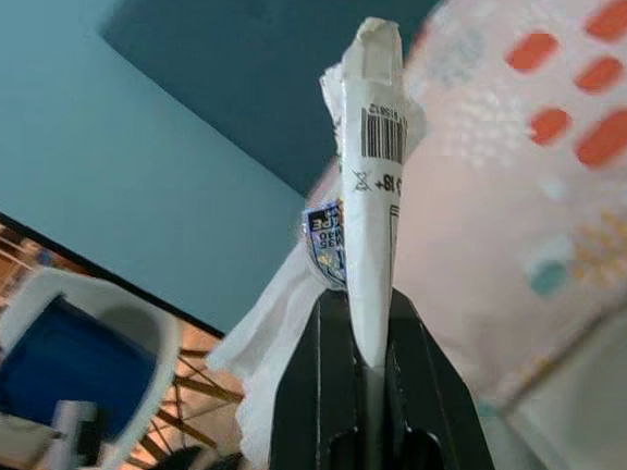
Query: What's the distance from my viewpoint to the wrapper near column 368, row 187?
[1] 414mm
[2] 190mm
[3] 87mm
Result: [3]
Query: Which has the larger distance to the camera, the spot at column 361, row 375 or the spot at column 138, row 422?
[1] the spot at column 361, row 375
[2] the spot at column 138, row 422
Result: [2]
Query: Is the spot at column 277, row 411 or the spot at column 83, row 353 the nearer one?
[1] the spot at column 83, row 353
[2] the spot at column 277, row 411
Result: [2]
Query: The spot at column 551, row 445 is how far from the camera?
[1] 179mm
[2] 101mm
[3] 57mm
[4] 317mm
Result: [4]
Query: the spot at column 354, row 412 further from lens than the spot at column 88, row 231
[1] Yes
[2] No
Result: [2]
